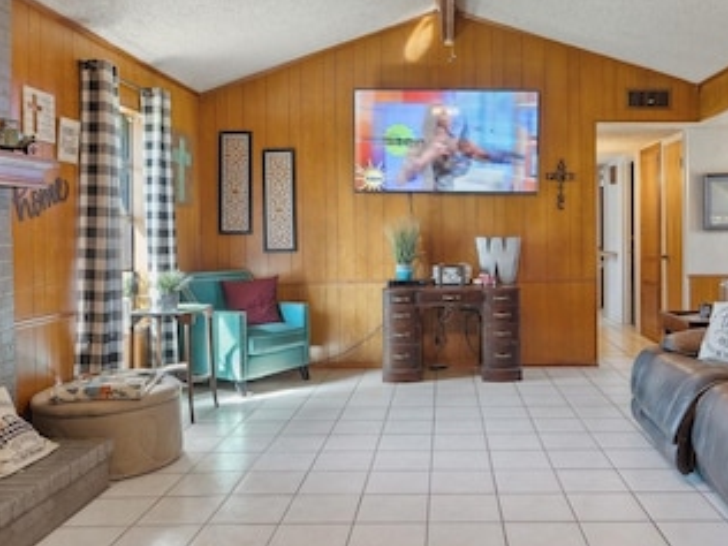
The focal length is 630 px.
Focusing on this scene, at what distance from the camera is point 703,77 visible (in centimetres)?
514

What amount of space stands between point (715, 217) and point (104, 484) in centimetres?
533

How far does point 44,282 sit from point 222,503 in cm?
154

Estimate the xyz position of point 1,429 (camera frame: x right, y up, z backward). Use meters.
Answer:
(-1.52, -0.65, -2.97)

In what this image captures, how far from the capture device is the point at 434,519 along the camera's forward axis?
9.16 ft

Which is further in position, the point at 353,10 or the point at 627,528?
the point at 353,10

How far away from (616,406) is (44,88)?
4.04 meters

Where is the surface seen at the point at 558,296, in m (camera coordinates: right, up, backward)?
(1.78, -0.19, -5.56)

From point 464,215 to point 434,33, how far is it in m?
1.64

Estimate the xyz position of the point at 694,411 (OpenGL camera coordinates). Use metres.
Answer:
(1.60, -0.66, -2.93)

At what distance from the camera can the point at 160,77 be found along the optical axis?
508cm

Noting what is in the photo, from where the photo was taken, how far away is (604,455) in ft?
11.3

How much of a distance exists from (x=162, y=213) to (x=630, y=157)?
5448 mm

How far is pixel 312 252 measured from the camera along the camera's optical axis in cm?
574

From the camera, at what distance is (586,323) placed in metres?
5.56

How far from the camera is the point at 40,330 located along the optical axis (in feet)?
11.8

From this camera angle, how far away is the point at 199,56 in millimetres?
4846

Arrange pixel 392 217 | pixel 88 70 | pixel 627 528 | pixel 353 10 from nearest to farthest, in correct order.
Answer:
pixel 627 528
pixel 88 70
pixel 353 10
pixel 392 217

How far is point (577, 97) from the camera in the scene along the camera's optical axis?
17.8ft

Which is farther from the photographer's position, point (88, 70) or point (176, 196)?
point (176, 196)

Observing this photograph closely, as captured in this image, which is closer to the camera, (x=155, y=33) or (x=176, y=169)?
(x=155, y=33)

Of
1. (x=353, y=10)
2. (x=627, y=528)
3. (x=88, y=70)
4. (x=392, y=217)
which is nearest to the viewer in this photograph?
(x=627, y=528)

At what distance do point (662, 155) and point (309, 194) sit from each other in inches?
151
